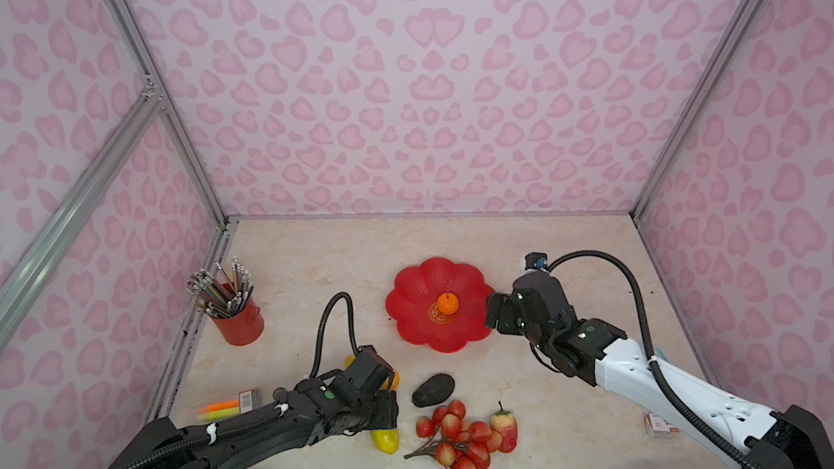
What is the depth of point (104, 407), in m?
0.815
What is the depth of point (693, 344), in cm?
102.2
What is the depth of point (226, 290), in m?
0.936
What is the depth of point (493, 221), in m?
1.226
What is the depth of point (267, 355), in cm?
97.0
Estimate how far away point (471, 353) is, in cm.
96.4
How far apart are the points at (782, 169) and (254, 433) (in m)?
0.996
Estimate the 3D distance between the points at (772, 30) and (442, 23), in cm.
61.8
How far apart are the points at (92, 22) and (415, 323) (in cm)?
85.4
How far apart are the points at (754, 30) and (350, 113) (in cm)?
83.6
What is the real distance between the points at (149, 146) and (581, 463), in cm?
109.7
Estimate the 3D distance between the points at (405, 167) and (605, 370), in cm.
74.2
